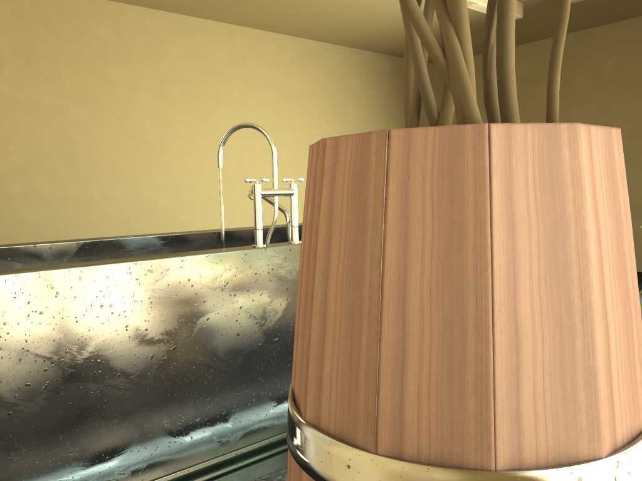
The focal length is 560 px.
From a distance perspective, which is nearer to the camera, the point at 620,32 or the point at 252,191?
the point at 252,191

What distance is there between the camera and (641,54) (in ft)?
18.9

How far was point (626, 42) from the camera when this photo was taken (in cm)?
586

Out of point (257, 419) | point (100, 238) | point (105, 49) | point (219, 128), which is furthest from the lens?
point (219, 128)

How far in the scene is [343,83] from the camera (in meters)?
6.65

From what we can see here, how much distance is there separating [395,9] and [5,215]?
154 inches

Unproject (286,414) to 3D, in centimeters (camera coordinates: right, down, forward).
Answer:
(-13, 68, 208)

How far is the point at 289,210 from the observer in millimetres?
6212

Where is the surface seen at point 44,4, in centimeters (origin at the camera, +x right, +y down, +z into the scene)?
(-226, -186, 455)

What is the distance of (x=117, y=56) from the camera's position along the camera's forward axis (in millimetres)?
4937

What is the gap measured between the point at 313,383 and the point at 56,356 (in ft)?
4.82

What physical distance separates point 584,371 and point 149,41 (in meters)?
5.46

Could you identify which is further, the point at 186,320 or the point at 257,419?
the point at 257,419

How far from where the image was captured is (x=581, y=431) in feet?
0.84

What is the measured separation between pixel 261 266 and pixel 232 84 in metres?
4.11

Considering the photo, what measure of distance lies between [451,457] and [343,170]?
0.15 m

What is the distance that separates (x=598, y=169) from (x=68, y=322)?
5.16 feet

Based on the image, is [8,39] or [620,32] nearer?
[8,39]

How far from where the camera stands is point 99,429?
1.64 m

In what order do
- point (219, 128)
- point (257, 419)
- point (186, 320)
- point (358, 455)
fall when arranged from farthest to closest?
1. point (219, 128)
2. point (257, 419)
3. point (186, 320)
4. point (358, 455)

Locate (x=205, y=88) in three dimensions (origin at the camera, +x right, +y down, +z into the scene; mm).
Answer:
(-1138, -1420, 5500)

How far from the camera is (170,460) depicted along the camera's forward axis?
5.84ft

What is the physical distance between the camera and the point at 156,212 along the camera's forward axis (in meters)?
5.23
